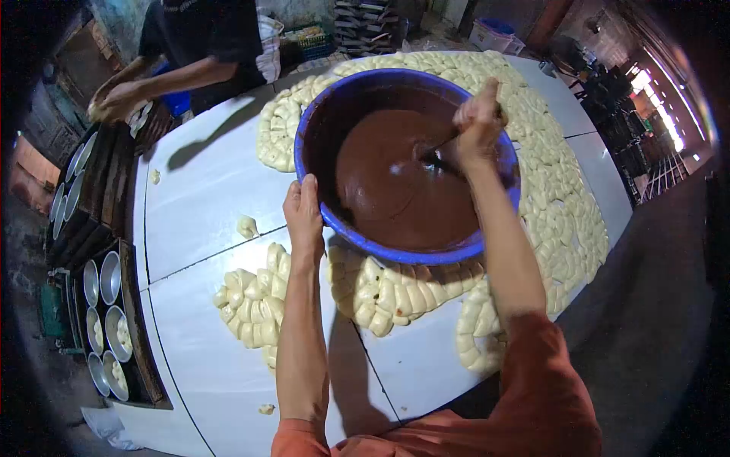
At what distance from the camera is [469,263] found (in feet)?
1.496

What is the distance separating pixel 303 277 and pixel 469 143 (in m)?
0.287

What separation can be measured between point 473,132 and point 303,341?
13.87 inches

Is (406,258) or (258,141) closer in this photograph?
(406,258)

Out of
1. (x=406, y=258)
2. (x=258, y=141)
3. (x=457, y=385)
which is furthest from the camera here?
(x=258, y=141)

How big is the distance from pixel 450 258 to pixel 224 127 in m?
0.666

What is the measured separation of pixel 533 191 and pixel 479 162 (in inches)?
15.73

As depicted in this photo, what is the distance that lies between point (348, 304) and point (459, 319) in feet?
0.761

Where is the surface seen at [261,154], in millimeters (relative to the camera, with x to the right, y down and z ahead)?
(-252, -182, 507)

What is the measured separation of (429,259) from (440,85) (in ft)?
1.339

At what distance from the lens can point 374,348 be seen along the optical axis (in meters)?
0.415

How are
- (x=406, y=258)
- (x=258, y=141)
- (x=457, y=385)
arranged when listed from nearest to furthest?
(x=406, y=258)
(x=457, y=385)
(x=258, y=141)

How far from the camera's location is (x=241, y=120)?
0.540 m

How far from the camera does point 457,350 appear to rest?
410 mm

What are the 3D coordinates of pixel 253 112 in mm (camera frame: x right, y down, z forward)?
(-314, -330, 544)

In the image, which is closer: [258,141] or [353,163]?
[353,163]

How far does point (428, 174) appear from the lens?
47.9 cm

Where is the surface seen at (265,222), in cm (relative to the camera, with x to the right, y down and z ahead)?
(-21.8, -1.8, 47.7)

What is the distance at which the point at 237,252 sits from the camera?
0.452m

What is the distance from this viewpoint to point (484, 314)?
431 mm

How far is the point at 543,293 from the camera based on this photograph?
0.779ft

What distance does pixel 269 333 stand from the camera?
1.279 feet

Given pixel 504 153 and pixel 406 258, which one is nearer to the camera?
pixel 406 258
